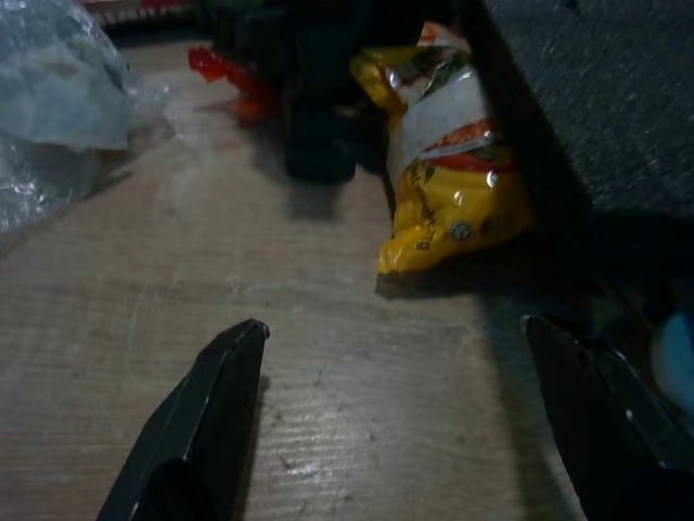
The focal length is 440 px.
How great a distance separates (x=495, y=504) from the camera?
10.5 centimetres

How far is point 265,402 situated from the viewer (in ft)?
0.387

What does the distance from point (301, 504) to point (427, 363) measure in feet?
0.166

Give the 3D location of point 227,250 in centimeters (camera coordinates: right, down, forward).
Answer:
(-4.3, -0.5, 15.4)

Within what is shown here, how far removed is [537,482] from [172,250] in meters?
0.130

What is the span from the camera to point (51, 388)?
0.382ft

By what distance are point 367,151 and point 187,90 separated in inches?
4.13

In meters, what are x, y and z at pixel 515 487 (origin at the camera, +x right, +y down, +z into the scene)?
(0.040, 0.055, 0.109)

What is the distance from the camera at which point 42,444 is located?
10.7cm

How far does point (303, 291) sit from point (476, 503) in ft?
0.251

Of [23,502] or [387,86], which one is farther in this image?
[387,86]

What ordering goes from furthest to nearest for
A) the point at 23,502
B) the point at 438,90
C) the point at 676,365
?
1. the point at 438,90
2. the point at 676,365
3. the point at 23,502

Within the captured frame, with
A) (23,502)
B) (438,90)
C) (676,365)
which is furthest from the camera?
(438,90)

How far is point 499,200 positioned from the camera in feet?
0.454

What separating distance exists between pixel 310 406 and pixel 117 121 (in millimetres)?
136

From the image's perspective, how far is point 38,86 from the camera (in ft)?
0.533

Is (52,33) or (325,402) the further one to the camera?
(52,33)

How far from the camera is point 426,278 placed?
151 mm

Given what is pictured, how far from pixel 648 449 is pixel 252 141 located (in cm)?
18.2

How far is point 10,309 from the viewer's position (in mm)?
132

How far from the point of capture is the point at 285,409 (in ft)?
0.383

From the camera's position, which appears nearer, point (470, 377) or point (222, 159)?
point (470, 377)

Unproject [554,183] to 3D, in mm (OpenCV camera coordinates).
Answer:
(48, -19, 105)
